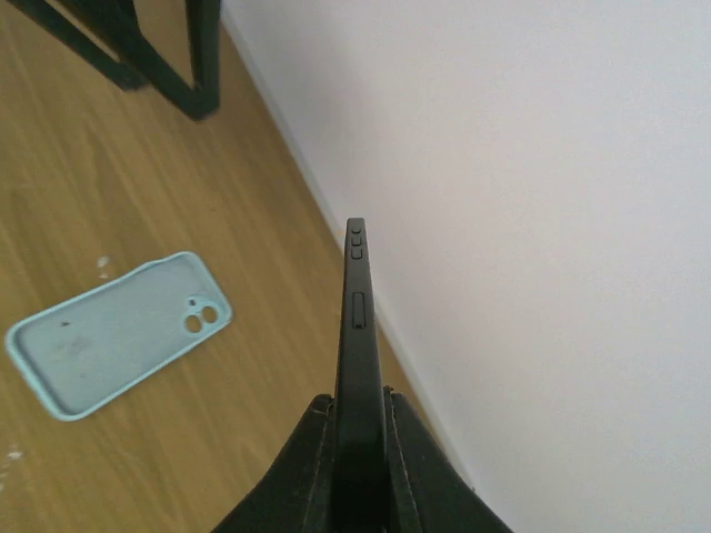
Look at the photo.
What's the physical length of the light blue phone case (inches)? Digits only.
6.1
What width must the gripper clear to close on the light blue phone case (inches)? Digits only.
3.0
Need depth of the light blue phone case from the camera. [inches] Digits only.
12.1
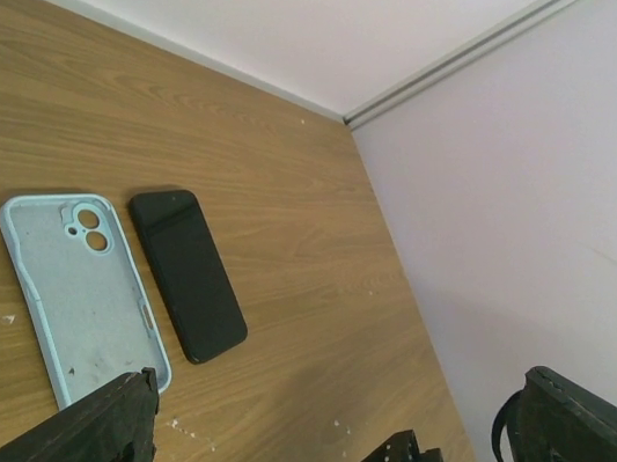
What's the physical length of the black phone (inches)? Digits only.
5.7
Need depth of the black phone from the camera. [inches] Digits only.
15.1
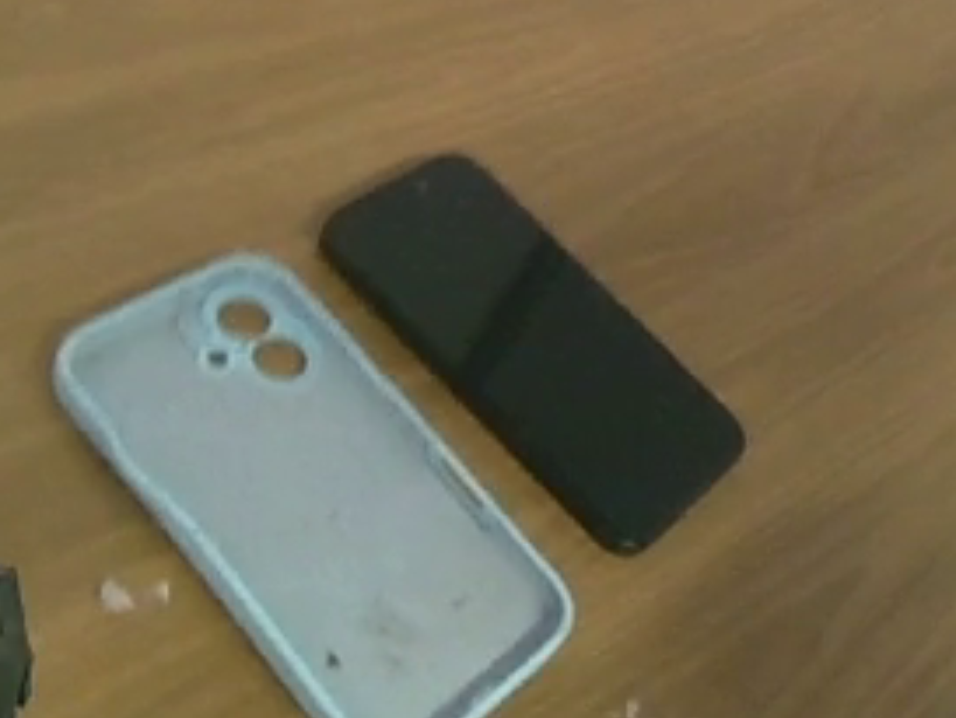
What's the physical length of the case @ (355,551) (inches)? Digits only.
6.0
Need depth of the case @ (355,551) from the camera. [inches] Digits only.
14.7
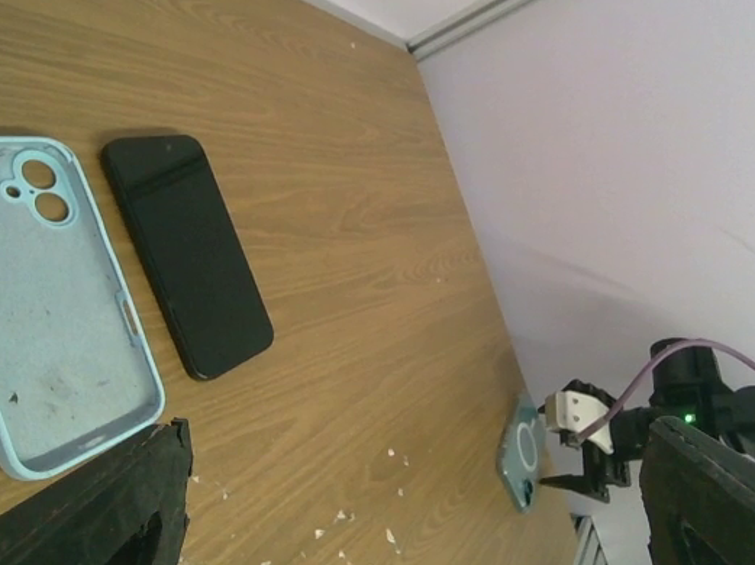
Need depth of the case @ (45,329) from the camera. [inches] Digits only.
10.1
